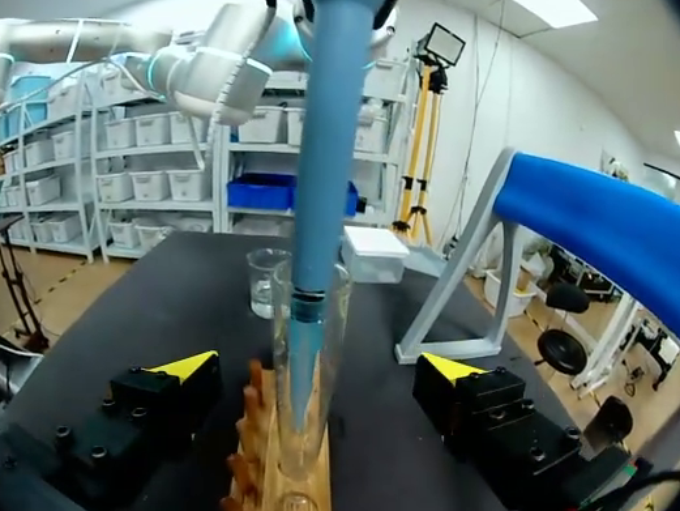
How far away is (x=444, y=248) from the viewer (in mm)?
2572

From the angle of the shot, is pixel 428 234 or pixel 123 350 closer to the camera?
pixel 123 350

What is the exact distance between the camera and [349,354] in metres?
0.327

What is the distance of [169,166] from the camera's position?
190.8 cm

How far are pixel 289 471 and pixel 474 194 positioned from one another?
274.7cm

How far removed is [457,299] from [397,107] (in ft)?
5.867

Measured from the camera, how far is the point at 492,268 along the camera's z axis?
2643 millimetres

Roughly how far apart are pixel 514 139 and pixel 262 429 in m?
3.046

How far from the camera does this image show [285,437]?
94mm

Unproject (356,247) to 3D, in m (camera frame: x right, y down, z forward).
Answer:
(0.030, -0.014, 0.483)

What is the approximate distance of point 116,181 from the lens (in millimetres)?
1503

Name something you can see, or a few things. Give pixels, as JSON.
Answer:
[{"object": "clear test tube", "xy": [312, 442]}]

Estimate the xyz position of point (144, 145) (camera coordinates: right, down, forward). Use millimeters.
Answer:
(-1401, -812, 1510)

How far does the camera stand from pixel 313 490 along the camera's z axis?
10.4 cm

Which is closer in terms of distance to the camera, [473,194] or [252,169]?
[252,169]

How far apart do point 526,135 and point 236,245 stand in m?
2.997

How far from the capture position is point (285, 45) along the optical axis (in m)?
0.241

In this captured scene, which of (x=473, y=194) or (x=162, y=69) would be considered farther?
(x=473, y=194)
